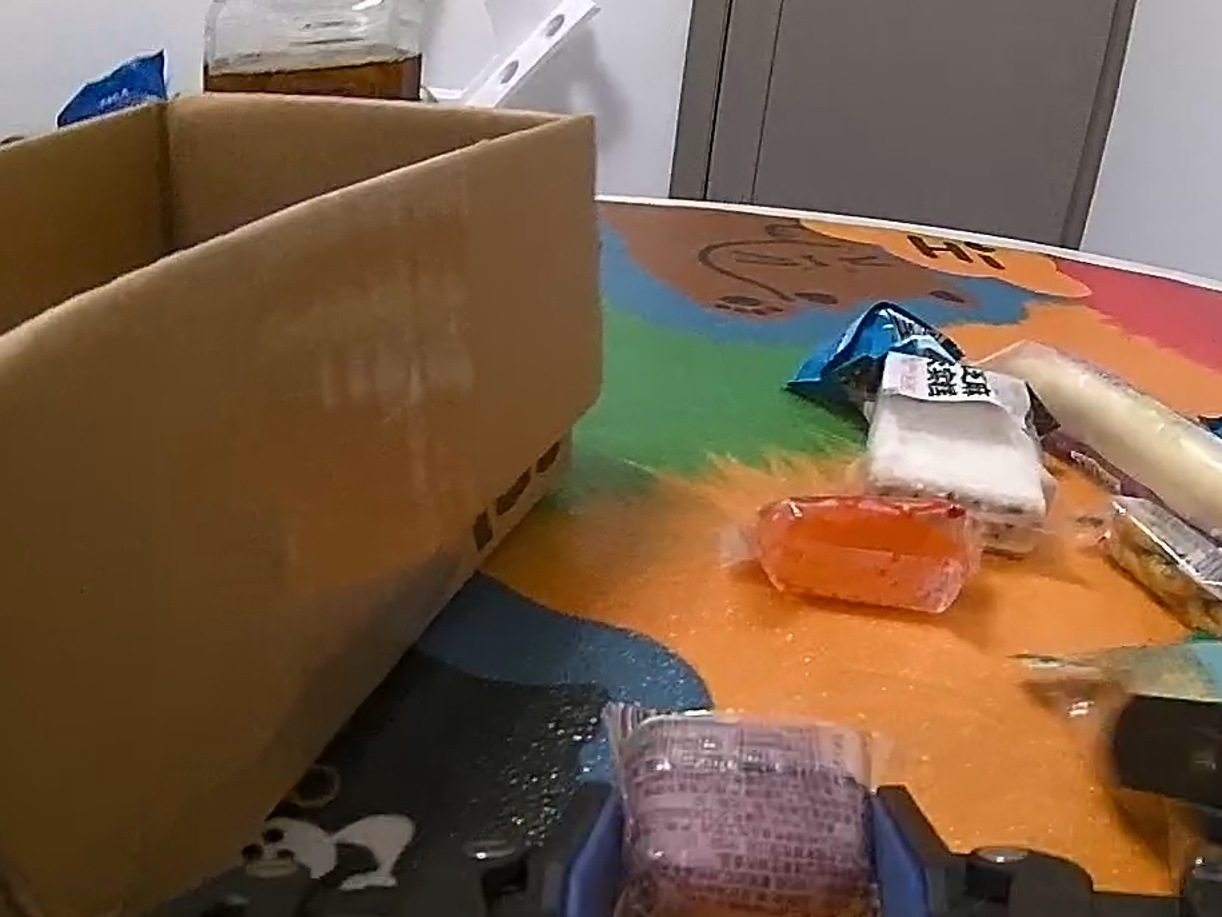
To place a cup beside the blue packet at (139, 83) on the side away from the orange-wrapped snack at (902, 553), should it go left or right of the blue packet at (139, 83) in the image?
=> left
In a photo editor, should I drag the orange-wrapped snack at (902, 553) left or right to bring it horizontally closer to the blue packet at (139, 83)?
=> left
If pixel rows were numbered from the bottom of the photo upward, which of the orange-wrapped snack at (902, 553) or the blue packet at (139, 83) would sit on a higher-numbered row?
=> the blue packet
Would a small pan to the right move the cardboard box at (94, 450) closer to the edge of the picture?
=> yes
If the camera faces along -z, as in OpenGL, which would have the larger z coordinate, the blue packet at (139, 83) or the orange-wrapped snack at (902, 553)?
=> the orange-wrapped snack
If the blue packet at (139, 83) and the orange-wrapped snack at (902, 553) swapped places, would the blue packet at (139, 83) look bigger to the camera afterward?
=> yes
